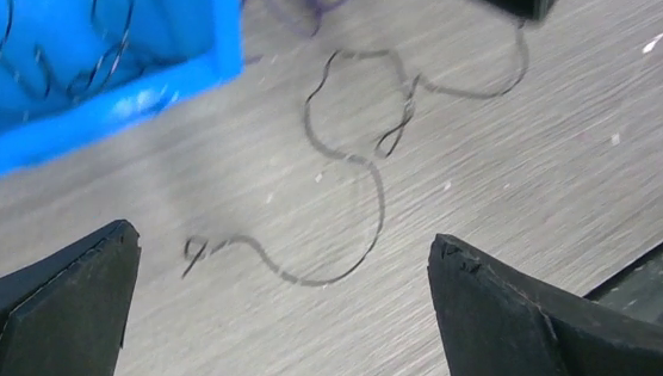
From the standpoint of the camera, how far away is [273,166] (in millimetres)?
315

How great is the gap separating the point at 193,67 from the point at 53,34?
9.1 cm

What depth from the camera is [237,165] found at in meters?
0.307

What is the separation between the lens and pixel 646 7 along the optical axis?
433mm

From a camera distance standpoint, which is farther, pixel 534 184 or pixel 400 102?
pixel 534 184

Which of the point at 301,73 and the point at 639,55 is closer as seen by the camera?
the point at 301,73

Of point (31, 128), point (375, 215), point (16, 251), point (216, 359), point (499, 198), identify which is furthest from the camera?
point (499, 198)

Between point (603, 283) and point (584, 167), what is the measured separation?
3.67 inches

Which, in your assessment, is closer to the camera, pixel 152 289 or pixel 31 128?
pixel 31 128

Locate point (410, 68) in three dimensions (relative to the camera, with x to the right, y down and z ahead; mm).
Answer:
(53, -80, 350)

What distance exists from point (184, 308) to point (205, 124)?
10.8 cm

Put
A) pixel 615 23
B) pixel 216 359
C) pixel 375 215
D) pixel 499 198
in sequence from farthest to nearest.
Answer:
pixel 615 23 > pixel 499 198 > pixel 375 215 > pixel 216 359

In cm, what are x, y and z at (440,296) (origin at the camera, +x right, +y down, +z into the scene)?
(2.9, 2.9, 14.1)

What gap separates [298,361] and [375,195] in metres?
0.116

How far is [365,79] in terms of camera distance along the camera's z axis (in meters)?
0.338

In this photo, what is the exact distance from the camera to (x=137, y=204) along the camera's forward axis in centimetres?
28.5

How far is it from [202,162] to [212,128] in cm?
2.1

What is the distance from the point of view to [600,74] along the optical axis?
0.414m

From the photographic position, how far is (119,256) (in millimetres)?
129

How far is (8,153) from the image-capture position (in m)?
0.212

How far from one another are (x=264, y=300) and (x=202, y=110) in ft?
0.395

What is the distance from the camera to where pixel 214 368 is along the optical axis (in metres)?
0.303

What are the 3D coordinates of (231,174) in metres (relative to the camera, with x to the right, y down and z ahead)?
(-0.060, -0.008, 0.305)
